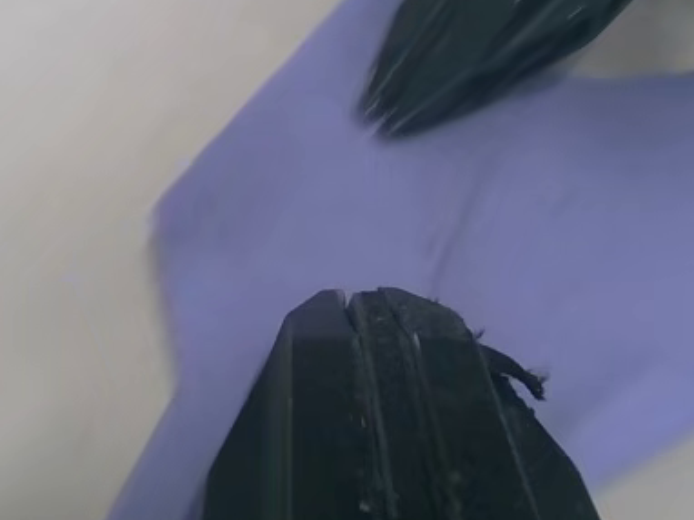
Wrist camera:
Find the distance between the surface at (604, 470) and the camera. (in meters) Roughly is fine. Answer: around 0.09 meters
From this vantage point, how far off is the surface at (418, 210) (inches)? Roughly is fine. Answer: around 4 inches
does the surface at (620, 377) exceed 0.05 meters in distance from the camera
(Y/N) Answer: Y
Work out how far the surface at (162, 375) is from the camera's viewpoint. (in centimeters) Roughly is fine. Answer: around 10 centimeters
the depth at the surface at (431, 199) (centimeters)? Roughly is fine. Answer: around 11 centimeters
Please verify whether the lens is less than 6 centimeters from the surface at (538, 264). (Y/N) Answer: N
